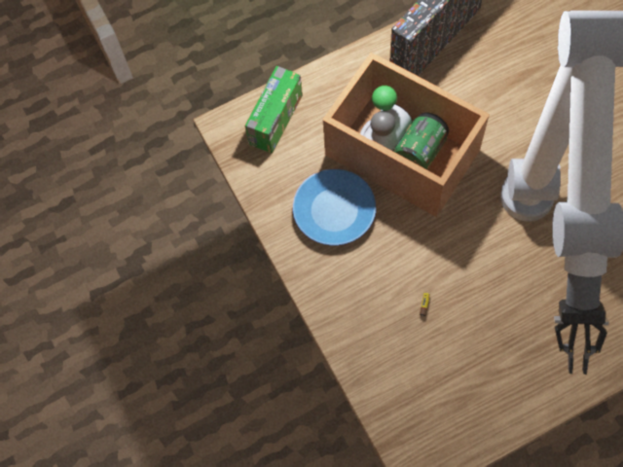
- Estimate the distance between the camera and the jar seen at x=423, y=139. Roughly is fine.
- From the viewpoint of this photo, the jar seen at x=423, y=139 is 215 cm away.
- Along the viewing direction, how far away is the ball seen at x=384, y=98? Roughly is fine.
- The image puts the ball seen at x=384, y=98 at a depth of 211 cm.
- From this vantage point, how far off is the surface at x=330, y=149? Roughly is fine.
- The distance between the lens and the surface at x=330, y=149 is 221 cm.
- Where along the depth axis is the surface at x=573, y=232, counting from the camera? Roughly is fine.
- Seen from the camera, the surface at x=573, y=232 lies at a depth of 156 cm.
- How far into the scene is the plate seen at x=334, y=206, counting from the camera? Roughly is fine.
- The plate seen at x=334, y=206 has a depth from the camera of 220 cm.
